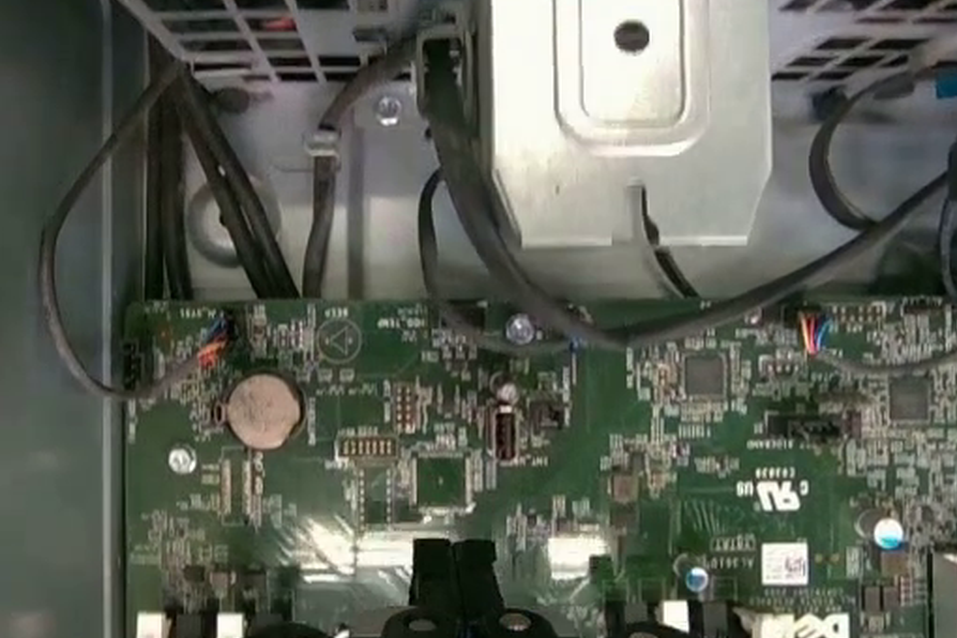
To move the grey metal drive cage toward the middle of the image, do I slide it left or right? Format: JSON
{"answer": "left"}
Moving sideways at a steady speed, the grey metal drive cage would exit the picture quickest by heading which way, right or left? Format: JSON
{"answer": "right"}
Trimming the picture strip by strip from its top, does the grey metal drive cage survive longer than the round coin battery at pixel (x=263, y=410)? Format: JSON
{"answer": "no"}
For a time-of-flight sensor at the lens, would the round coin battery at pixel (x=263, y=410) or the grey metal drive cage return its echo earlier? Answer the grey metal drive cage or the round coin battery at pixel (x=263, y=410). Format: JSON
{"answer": "the grey metal drive cage"}
